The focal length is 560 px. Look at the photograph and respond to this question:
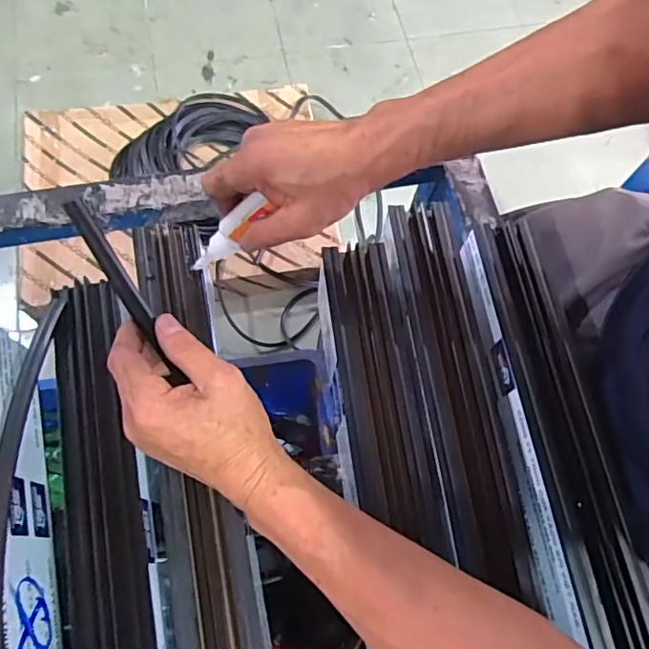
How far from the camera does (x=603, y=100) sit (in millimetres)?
335

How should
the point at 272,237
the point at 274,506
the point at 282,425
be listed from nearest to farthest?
the point at 274,506 < the point at 272,237 < the point at 282,425

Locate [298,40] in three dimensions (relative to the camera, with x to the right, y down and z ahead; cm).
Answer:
(-8.4, -91.2, 180.4)

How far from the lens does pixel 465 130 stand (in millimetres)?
355

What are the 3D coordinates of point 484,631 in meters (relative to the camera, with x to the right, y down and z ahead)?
(0.085, 0.163, 0.298)

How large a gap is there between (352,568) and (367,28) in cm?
189.7

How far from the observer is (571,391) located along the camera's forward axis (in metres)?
0.445

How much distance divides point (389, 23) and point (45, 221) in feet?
5.373

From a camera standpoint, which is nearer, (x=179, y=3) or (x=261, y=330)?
(x=261, y=330)

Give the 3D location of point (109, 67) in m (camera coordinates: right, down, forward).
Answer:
(-0.674, -0.806, 1.759)

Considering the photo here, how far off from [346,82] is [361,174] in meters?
1.518

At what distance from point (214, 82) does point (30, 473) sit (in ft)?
5.101

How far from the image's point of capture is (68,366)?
0.456 metres

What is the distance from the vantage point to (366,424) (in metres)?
0.437

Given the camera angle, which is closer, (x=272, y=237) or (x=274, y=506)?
(x=274, y=506)

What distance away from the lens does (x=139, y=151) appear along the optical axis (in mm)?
1526

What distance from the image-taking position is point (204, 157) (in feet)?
5.139

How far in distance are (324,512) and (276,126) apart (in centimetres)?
25.5

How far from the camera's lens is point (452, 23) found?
1.866m

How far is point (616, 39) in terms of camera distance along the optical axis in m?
0.318

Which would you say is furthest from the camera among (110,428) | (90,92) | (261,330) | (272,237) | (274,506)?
(90,92)

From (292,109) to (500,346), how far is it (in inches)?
52.06

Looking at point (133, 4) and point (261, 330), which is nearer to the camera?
point (261, 330)
